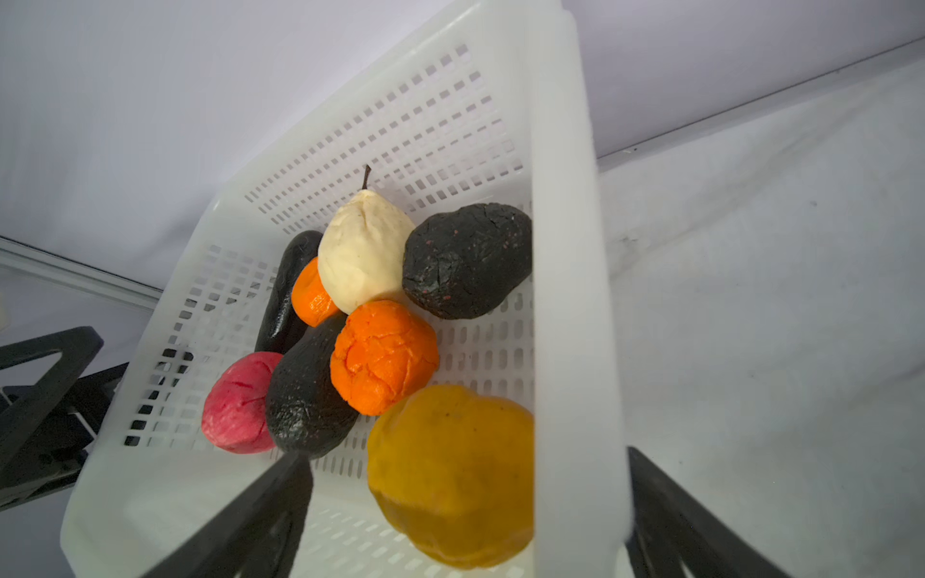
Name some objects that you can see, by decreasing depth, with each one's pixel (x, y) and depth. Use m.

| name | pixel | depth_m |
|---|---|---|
| black avocado | [281, 328] | 0.285 |
| orange fruit | [310, 301] | 0.248 |
| pink fruit | [233, 420] | 0.220 |
| black avocado | [305, 412] | 0.197 |
| white plastic basket | [486, 100] | 0.190 |
| orange fruit | [384, 353] | 0.180 |
| black avocado | [463, 263] | 0.170 |
| yellow pumpkin | [451, 467] | 0.117 |

